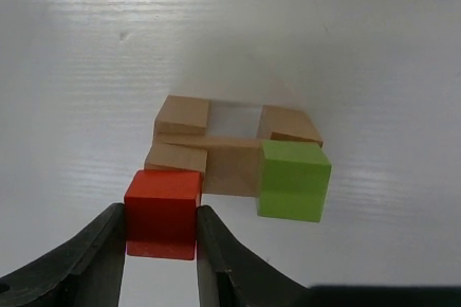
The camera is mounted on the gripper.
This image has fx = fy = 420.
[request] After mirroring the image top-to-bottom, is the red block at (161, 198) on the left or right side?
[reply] Left.
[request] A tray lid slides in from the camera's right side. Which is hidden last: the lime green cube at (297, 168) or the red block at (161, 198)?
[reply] The red block.
